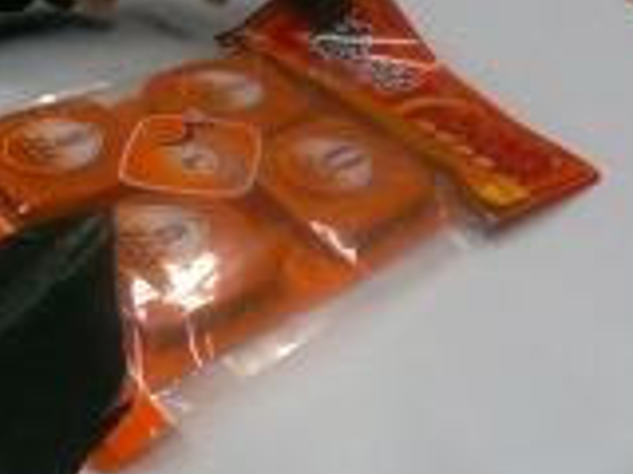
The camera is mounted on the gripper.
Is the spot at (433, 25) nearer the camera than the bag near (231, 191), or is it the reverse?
The bag near (231, 191).
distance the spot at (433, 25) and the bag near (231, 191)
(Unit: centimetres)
23.3 centimetres.
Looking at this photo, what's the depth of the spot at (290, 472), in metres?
0.259 metres.
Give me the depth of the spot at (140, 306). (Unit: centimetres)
27.9 centimetres.
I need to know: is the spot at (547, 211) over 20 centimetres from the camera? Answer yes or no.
Yes.
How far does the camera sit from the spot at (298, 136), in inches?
14.0 inches.
